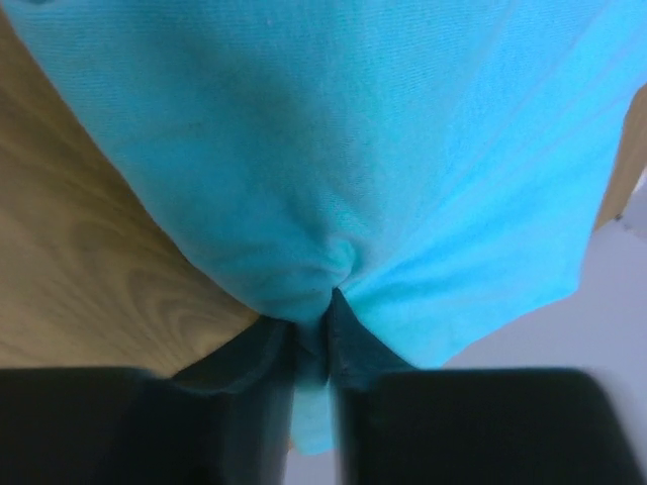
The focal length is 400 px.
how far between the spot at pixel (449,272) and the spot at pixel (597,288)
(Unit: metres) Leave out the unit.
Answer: 0.231
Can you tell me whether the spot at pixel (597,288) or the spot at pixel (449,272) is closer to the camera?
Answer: spot at pixel (449,272)
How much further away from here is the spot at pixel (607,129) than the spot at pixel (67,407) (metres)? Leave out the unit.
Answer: 0.132
